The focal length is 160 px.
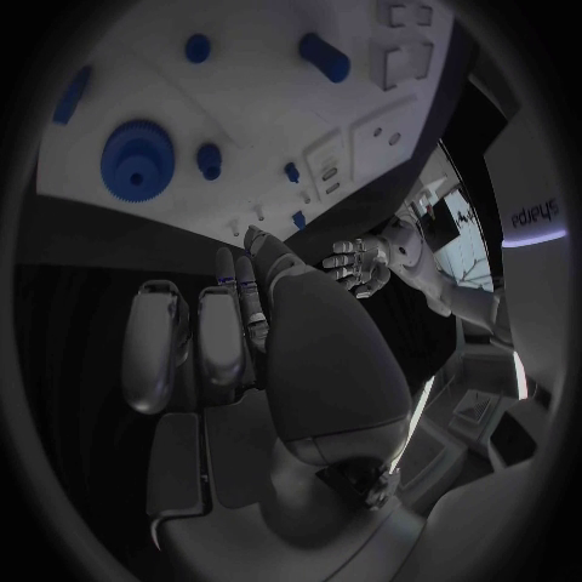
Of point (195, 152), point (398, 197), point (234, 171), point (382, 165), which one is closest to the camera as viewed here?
point (195, 152)

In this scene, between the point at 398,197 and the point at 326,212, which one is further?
the point at 398,197

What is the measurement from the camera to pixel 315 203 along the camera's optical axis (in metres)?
0.281

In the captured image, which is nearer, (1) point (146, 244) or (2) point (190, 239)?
(1) point (146, 244)

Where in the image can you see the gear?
(136,157)

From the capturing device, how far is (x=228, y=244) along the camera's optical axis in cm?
26.4

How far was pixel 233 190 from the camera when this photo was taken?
0.173 meters

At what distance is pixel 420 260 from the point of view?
1.174ft

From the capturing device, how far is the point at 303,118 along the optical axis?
0.127m

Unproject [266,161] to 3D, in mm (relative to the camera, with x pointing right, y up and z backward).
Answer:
(-23, 115, -160)

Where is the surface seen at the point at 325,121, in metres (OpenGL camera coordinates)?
(0.042, 0.147, -0.138)

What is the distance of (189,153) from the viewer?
0.352 ft

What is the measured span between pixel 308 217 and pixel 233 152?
212mm

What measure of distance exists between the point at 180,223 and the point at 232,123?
0.119 m

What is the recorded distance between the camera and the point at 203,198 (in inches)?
6.19

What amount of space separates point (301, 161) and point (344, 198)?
0.168 m

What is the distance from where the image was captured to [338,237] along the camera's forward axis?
520 mm

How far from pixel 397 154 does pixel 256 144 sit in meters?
0.260
